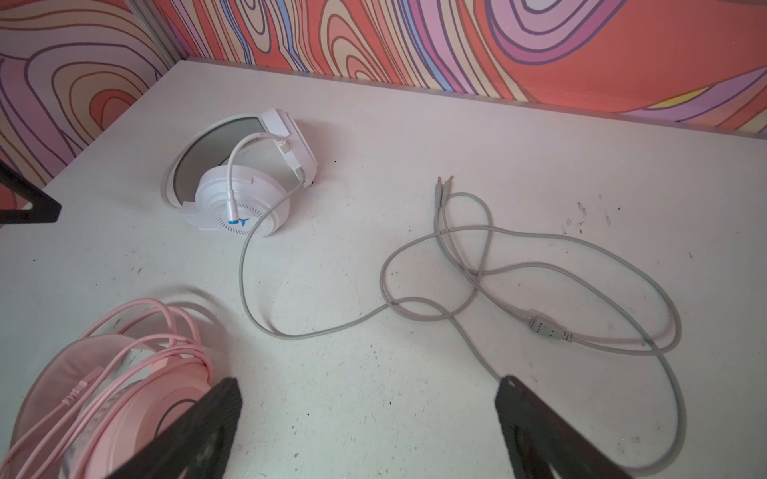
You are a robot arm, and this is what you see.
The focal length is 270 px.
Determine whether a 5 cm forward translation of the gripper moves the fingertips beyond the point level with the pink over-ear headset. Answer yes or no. no
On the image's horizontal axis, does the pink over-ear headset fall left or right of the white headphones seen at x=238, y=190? left
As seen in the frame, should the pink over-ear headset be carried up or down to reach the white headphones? up
